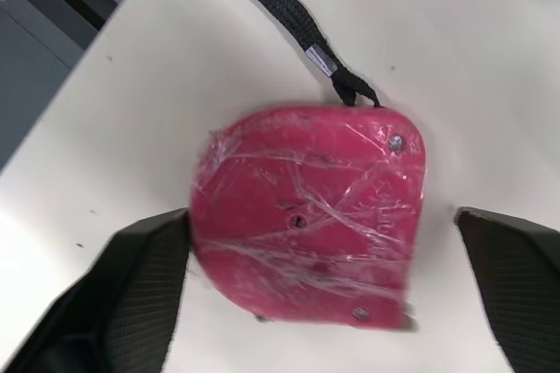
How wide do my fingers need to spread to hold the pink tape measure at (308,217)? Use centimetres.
The pink tape measure at (308,217) is roughly 5.4 cm across.
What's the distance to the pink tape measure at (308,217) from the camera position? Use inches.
From where the picture was taken, the pink tape measure at (308,217) is about 3.4 in away.
